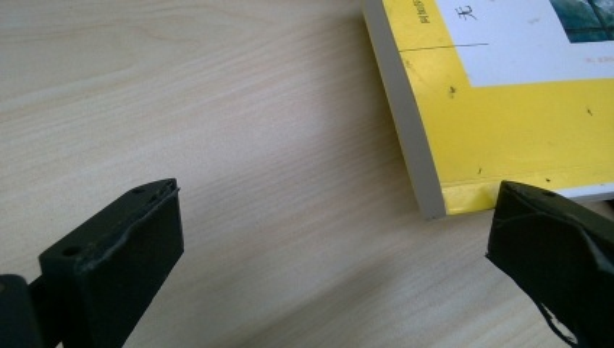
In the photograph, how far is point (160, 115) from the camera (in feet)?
0.454

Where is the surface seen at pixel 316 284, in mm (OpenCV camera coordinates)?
(4, 42, 120)

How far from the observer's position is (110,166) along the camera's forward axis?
0.417 feet

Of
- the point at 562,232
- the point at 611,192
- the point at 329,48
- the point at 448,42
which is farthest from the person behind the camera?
the point at 329,48

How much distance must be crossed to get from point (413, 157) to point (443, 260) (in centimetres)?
5.3

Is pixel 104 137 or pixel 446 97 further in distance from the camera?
pixel 104 137

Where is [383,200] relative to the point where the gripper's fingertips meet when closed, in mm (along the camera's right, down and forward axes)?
(24, 4, 24)

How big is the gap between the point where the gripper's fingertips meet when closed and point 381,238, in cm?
3.4

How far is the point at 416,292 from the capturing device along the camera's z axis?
4.90 inches

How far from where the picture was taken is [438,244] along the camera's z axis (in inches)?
5.24

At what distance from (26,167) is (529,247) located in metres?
0.171

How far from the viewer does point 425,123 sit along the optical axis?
100 millimetres

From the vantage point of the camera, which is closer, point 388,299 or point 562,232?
point 562,232

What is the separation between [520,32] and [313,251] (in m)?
0.117

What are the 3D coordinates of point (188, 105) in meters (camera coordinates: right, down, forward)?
(-0.053, -0.031, 0.142)

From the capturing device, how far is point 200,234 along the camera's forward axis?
0.122 meters

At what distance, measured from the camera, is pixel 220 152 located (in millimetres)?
136

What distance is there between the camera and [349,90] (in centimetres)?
15.8

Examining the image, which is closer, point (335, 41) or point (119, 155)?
point (119, 155)

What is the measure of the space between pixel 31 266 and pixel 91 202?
0.028 m

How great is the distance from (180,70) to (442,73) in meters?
0.115

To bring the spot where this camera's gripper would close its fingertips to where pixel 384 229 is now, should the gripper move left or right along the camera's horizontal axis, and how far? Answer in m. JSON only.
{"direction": "right", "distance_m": 0.023}

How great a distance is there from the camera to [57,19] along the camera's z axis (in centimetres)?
15.0

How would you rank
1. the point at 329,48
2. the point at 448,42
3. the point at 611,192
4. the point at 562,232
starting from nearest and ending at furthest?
1. the point at 562,232
2. the point at 611,192
3. the point at 448,42
4. the point at 329,48

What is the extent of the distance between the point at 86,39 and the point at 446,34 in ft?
0.527

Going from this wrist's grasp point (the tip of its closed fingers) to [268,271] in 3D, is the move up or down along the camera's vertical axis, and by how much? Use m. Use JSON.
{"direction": "down", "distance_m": 0.030}

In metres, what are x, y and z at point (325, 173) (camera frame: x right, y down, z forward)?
(0.008, 0.000, 0.139)
